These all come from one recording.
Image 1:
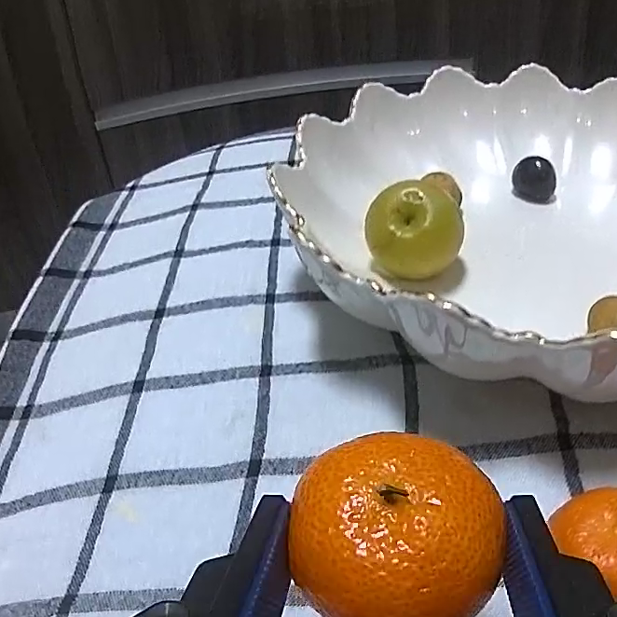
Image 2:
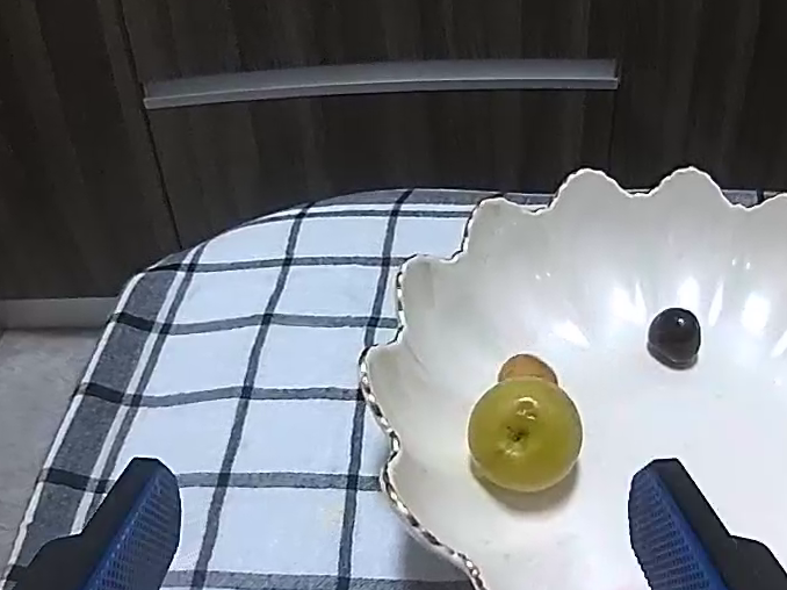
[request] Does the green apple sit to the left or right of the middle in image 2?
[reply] right
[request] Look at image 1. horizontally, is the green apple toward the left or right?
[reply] right
